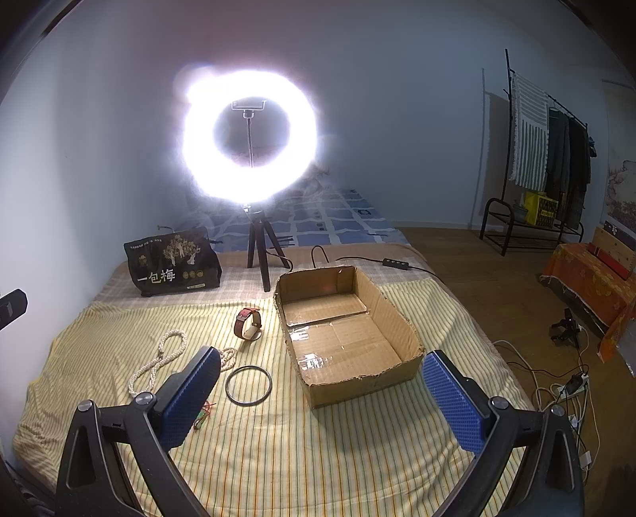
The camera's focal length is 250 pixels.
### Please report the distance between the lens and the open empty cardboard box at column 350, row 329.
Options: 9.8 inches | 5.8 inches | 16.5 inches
16.5 inches

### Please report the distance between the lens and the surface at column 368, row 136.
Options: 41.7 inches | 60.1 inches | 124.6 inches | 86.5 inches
60.1 inches

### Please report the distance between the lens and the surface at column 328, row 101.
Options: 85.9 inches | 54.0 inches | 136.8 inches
54.0 inches

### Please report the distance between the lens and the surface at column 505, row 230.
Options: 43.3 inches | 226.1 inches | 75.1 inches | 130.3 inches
75.1 inches

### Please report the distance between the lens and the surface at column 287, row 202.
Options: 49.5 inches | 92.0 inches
49.5 inches

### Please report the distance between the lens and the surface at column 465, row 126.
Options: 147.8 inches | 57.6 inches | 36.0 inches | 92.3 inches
57.6 inches

